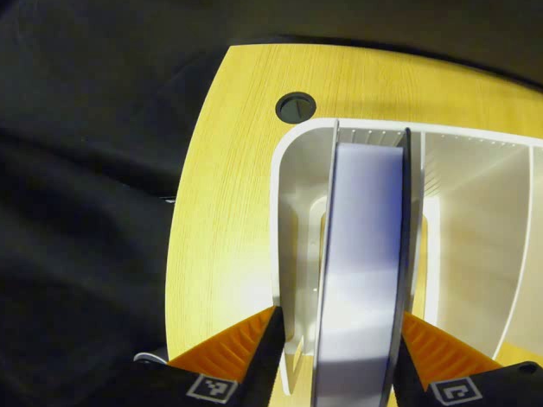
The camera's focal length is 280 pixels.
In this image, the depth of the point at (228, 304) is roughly 13.0in.
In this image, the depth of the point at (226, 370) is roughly 3.3in.
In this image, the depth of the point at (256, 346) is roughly 4.1in.
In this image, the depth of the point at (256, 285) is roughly 12.9in.
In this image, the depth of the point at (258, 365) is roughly 3.6in.
